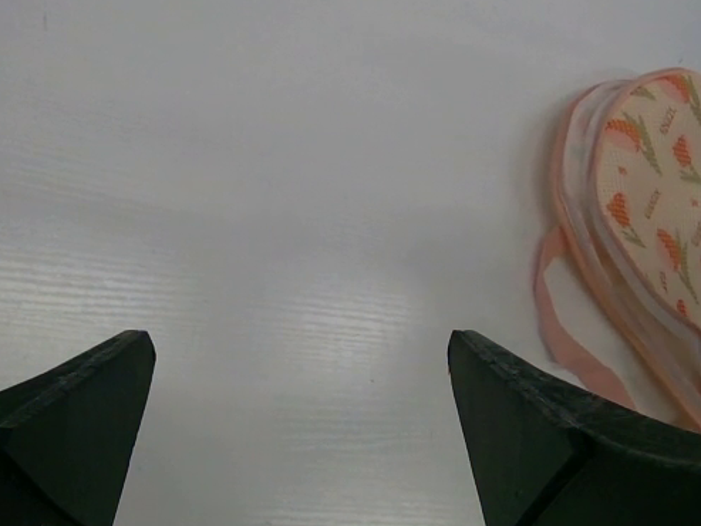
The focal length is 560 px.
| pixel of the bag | (673,229) |
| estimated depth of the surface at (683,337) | 36.2 centimetres |
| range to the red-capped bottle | not in view |
